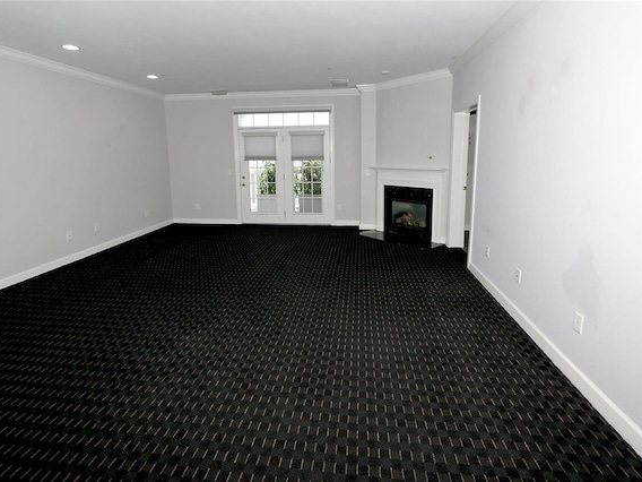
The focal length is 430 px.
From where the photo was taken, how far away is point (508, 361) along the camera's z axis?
3.10 m

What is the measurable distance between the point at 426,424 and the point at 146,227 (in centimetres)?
699

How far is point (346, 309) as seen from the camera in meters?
4.15

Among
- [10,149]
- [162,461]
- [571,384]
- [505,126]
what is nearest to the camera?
[162,461]

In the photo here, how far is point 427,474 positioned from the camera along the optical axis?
2.03 meters

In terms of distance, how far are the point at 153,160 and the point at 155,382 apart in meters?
6.34

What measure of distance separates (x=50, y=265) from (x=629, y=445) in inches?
244

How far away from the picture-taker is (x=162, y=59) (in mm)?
5396

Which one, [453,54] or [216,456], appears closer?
[216,456]

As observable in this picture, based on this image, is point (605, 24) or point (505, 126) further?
point (505, 126)

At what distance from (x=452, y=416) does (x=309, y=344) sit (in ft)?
4.23

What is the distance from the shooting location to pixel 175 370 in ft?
9.92

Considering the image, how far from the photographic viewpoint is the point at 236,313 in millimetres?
4050

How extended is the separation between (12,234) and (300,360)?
4036 mm

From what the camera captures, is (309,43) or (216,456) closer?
(216,456)

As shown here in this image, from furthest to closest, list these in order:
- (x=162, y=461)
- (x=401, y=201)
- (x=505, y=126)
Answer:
(x=401, y=201) > (x=505, y=126) > (x=162, y=461)

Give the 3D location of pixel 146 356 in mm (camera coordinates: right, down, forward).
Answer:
(-1317, 874, 3227)

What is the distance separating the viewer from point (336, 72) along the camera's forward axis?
21.4ft

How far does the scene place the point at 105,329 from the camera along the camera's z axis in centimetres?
372

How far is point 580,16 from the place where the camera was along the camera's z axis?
276 centimetres

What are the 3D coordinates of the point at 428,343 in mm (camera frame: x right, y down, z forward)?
(857, 813, 3413)

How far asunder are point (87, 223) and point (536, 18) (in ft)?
20.2

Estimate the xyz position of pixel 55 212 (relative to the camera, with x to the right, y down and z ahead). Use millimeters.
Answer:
(-3547, -386, 5719)
